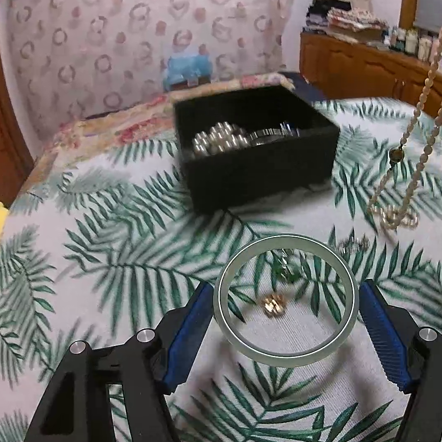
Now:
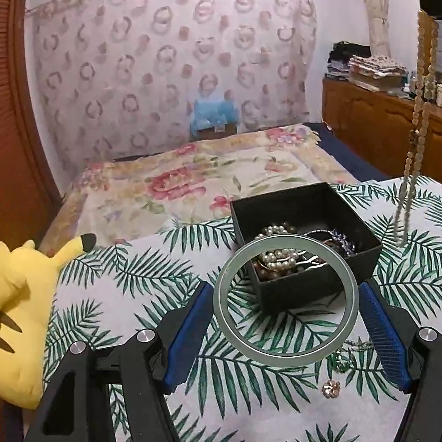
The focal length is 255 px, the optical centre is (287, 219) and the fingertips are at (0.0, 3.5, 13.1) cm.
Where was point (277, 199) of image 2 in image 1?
[230, 98]
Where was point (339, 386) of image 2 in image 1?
[284, 300]
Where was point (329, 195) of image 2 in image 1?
[285, 97]
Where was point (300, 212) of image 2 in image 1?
[252, 114]
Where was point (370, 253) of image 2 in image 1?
[325, 134]
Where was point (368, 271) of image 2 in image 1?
[325, 159]
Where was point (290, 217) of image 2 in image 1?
[240, 117]
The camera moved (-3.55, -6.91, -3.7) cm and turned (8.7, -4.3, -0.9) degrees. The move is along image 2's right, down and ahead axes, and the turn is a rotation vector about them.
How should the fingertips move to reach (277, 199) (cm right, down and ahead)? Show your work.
Match in image 1: (230, 98)
Lens distortion: too large to triangulate
Depth ≈ 31.4 cm
Right of the camera = (x - centre x) · depth / focal length = (277 - 287) · 31.4 / 255 = -1.2 cm
Down from the camera = (y - centre y) · depth / focal length = (199 - 219) · 31.4 / 255 = -2.5 cm
Offset = (right, down, depth) - fingertips = (-1.2, -2.5, 31.4) - (0.0, 3.5, 13.1) = (-1.2, -6.0, 18.3) cm
Between the fingers? no
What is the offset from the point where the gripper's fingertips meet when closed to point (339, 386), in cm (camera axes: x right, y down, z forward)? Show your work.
Match in image 1: (284, 300)
Lens distortion: too large to triangulate
Depth ≈ 18.1 cm
Right of the camera ≈ 4.4 cm
Down from the camera ≈ 14.3 cm
Offset = (right, down, depth) - fingertips = (4.4, 14.3, 18.1) - (0.0, 3.5, 13.1) = (4.4, 10.8, 5.0) cm
Between the fingers? no
